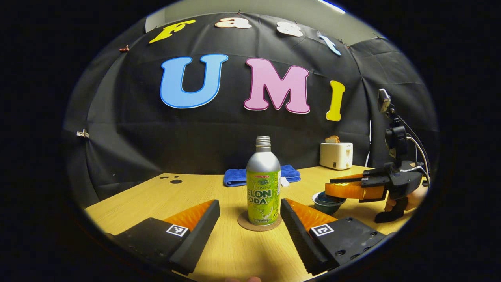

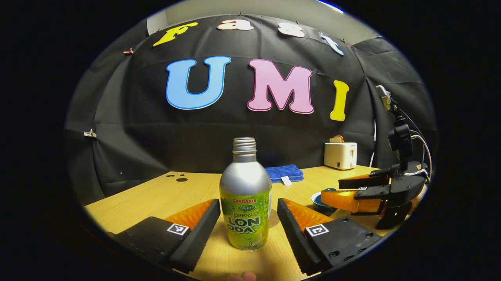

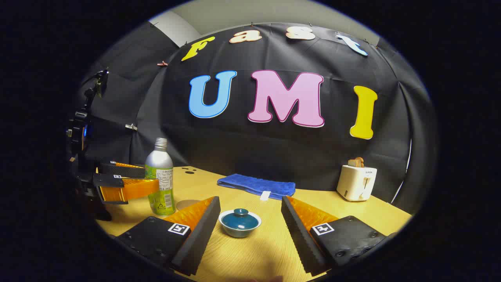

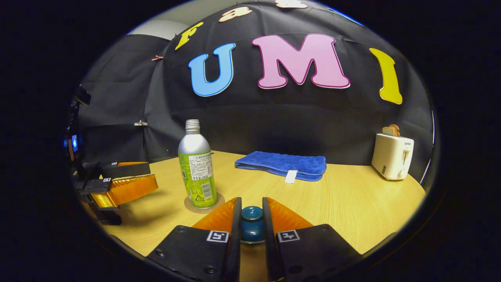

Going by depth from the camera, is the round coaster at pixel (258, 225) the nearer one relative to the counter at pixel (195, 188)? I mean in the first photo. yes
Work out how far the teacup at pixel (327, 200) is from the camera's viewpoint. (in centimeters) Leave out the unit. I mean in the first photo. 20.3
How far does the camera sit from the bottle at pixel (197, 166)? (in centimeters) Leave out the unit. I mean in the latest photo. 20.0
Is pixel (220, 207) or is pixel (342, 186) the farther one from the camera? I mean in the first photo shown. pixel (220, 207)
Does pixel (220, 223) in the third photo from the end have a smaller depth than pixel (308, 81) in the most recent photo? yes
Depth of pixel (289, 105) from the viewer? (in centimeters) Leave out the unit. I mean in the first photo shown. 60.6
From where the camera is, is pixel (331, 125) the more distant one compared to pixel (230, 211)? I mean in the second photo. yes
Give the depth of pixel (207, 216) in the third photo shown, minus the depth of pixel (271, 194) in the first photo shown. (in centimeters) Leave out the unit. -10.1
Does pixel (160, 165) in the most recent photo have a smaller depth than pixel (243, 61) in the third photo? yes
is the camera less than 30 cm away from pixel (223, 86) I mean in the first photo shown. no
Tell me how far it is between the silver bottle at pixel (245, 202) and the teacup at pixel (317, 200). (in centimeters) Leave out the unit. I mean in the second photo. 21.6
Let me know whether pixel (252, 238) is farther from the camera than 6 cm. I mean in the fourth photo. yes
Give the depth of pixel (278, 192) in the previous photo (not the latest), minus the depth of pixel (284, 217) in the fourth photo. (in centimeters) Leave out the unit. 39.2
